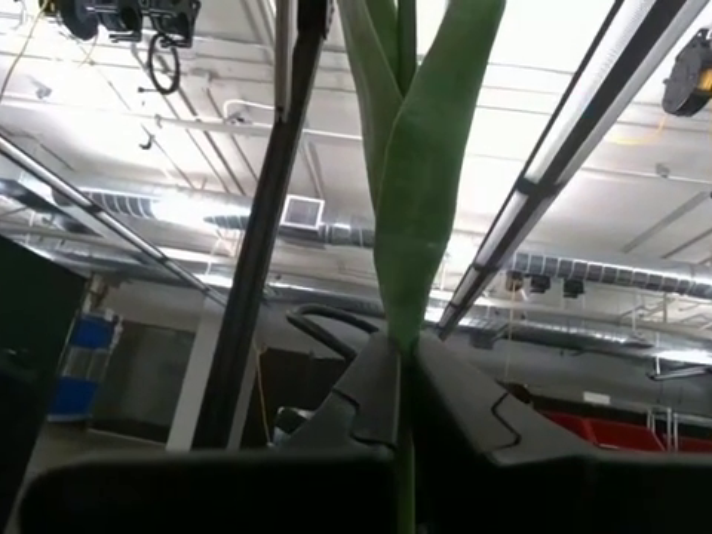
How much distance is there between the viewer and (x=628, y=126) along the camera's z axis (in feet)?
9.173

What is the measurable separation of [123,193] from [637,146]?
13.116 ft

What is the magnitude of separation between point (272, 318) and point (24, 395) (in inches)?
111.93

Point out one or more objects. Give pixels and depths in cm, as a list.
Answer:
- broad green leaf (423, 163): 8.7 cm

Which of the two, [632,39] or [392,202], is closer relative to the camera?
[392,202]

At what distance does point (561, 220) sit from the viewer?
3.845m

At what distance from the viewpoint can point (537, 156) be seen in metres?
1.938

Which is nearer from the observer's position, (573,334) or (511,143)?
(511,143)

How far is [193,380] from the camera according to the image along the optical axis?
507.7cm

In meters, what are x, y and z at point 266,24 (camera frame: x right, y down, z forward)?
(-0.482, -1.305, 2.571)

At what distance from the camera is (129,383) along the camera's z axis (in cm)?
491.6

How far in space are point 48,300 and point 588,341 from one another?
180.38 inches

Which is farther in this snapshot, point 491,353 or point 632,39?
point 491,353

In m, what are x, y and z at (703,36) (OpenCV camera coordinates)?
(1.558, -1.033, 2.115)

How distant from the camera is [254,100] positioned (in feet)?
10.385

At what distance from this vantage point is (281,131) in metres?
0.677

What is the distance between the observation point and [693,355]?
14.928 feet

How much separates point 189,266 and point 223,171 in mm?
1766
